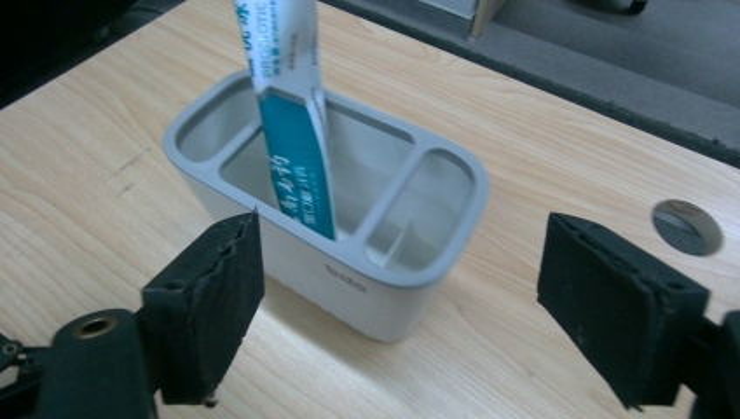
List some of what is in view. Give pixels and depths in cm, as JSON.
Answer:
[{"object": "tube", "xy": [292, 131], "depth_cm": 17.9}]

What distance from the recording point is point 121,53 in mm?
390

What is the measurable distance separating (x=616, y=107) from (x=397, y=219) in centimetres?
125.4

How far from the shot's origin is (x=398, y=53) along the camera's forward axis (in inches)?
15.47

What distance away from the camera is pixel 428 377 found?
0.750ft

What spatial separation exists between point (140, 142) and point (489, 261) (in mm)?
304

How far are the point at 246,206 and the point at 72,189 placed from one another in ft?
0.758

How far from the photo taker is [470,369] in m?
0.232

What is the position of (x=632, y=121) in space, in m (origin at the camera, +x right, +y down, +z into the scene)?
(0.802, -0.268, 1.146)

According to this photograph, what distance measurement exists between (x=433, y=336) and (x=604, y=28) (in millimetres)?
1607

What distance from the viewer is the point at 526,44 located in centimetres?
134.1

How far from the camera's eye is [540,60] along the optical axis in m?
1.295

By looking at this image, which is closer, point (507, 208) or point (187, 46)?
point (507, 208)

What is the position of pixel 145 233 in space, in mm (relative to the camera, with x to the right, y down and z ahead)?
(-165, 18, 278)

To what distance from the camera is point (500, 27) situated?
139.8 cm

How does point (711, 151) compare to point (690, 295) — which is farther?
point (711, 151)

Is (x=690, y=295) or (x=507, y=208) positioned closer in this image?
(x=690, y=295)

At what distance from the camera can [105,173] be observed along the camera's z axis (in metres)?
0.308
